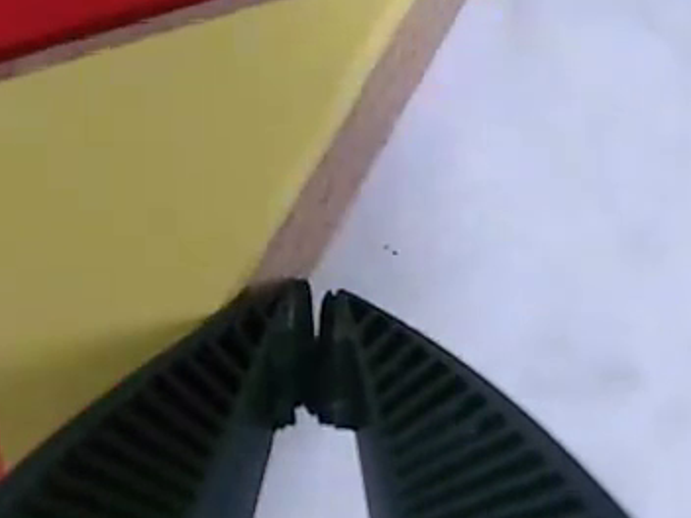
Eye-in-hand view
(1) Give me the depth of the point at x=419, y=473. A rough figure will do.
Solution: 4 in
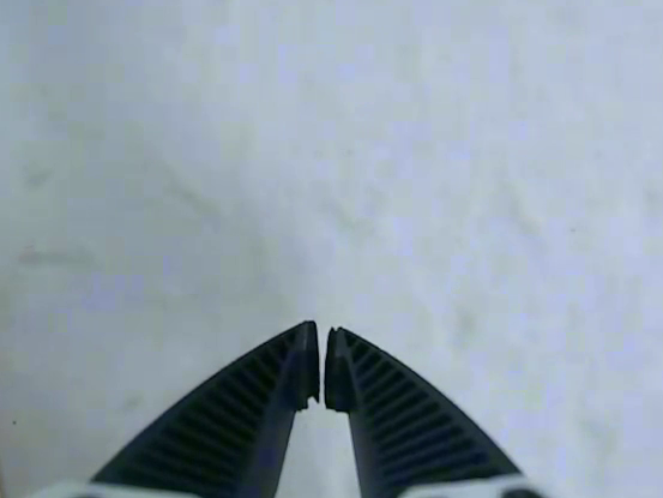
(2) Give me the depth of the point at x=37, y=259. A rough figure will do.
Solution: 6 in
